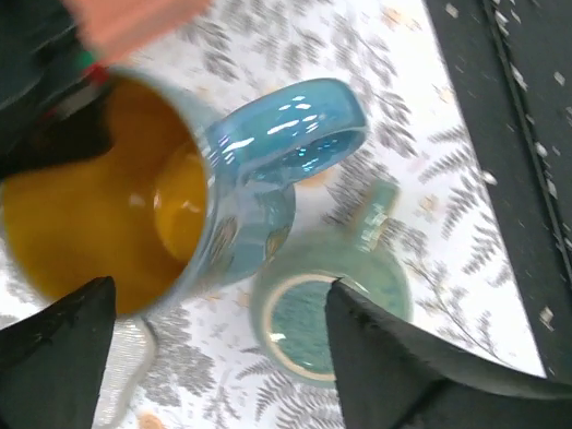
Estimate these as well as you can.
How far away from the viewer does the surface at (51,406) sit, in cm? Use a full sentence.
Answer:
The camera sees the surface at (51,406) at a depth of 9.0 centimetres.
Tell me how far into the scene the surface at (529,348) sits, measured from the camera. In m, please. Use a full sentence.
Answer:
The surface at (529,348) appears at a camera distance of 0.349 metres.
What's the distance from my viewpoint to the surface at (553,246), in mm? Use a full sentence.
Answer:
The range from the camera to the surface at (553,246) is 333 millimetres.
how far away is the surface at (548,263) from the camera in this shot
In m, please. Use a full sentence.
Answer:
From where the picture was taken, the surface at (548,263) is about 0.336 metres away.
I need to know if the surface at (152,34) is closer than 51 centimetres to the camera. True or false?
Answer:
true
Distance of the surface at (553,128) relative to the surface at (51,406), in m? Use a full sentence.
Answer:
distance from the surface at (51,406) to the surface at (553,128) is roughly 0.326 metres
